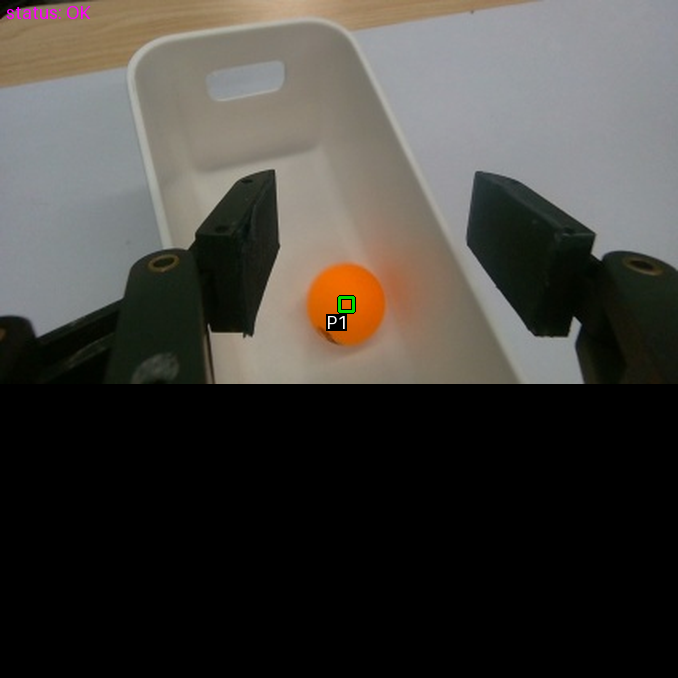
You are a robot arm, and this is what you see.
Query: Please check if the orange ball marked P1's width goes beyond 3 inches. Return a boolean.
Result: False
